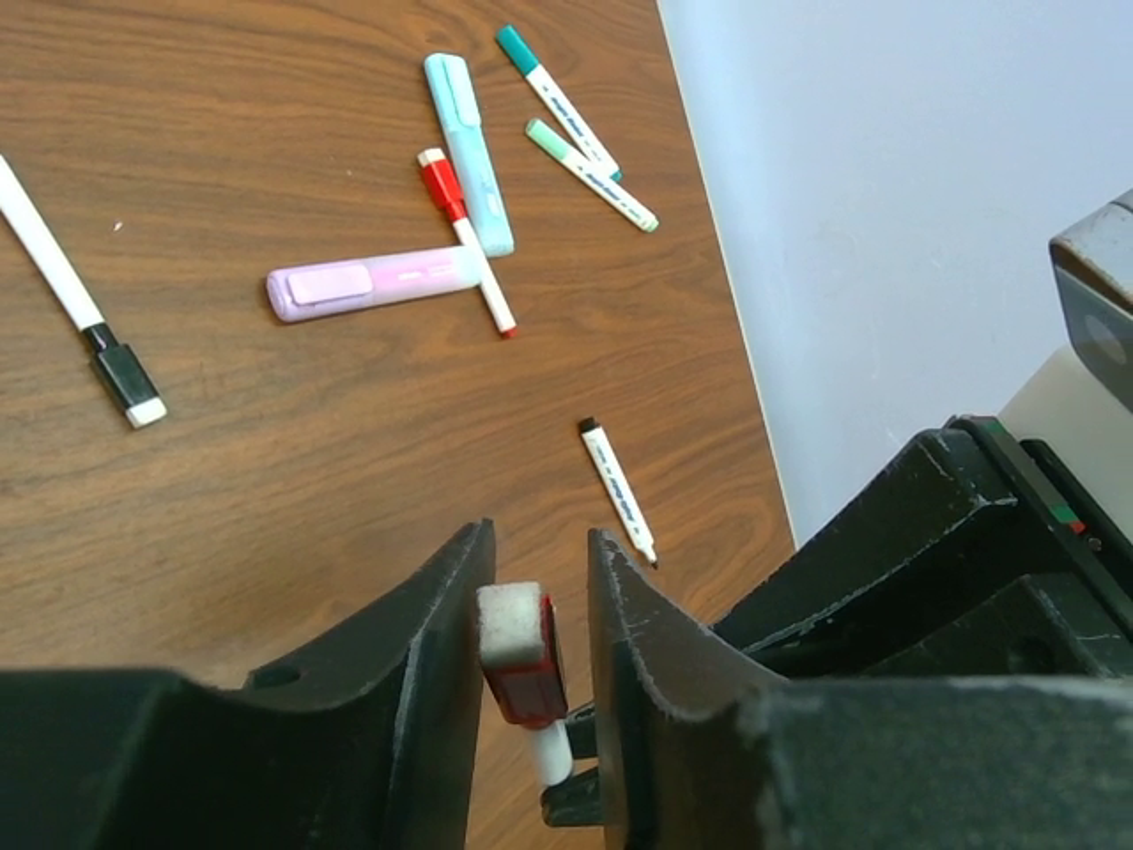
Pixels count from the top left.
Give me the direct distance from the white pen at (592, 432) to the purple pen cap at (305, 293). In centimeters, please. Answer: Approximately 19.2 centimeters.
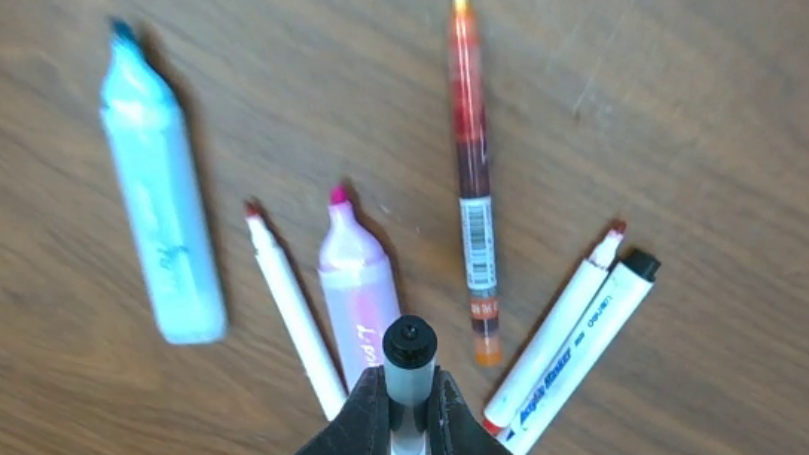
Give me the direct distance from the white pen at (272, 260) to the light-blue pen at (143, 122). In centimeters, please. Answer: Approximately 5.7 centimeters.
